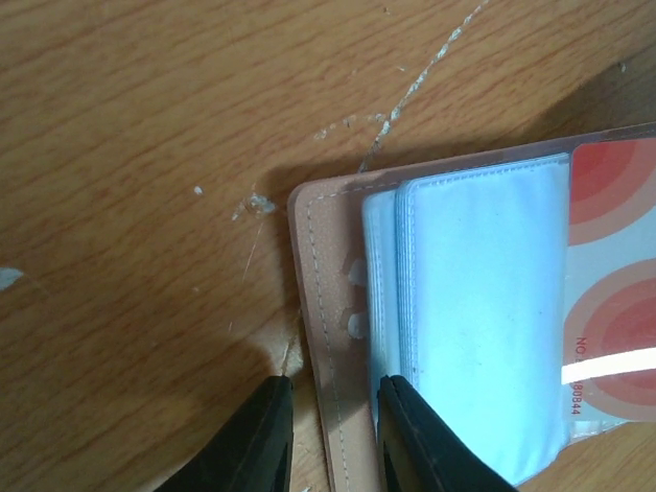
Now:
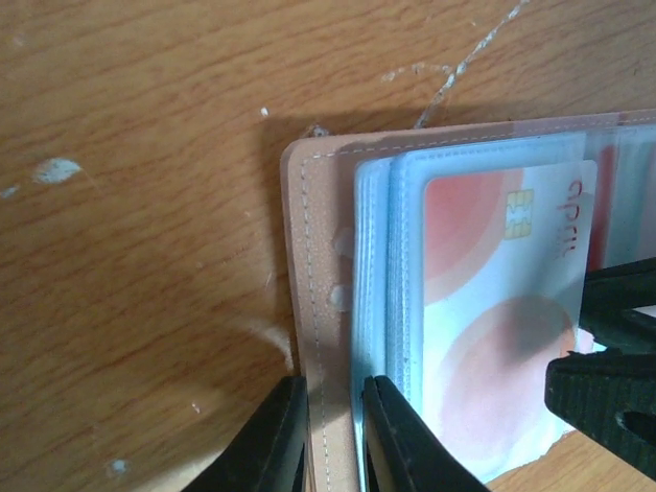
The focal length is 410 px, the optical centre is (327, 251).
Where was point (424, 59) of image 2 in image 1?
[355, 111]
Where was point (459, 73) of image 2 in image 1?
[393, 119]
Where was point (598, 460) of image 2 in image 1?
[600, 467]
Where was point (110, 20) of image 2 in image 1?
[31, 132]
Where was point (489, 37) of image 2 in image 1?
[420, 79]
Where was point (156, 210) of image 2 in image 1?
[102, 300]
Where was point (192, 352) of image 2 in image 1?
[159, 427]
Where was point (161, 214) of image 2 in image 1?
[108, 303]
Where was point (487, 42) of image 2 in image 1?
[418, 84]
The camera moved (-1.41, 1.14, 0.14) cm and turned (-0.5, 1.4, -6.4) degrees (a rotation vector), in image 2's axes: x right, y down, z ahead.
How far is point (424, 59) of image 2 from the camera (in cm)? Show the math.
In image 1: (355, 111)
Lens distortion: small
With the camera's turn undone = (355, 111) rotated by (0.5, -1.4, 6.4) degrees = (361, 111)
Disparity in x = 361 - 424 = -63 px
Pixels from centre = 361 - 327 = 34 px
Depth = (focal length × move right - pixels from centre × move ahead) / disparity = (410 × (-1.41) - 34 × 0.14) / (-63) = (-578.1 - 4.76) / (-63) = -582.86 / (-63) = 9.3 cm
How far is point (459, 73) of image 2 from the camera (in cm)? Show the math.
In image 1: (393, 119)
Lens distortion: small
With the camera's turn undone = (393, 119) rotated by (0.5, -1.4, 6.4) degrees = (397, 123)
Disparity in x = 397 - 459 = -62 px
Pixels from centre = 397 - 327 = 70 px
Depth = (focal length × move right - pixels from centre × move ahead) / disparity = (410 × (-1.41) - 70 × 0.14) / (-62) = (-578.1 - 9.8) / (-62) = -587.9 / (-62) = 9.5 cm
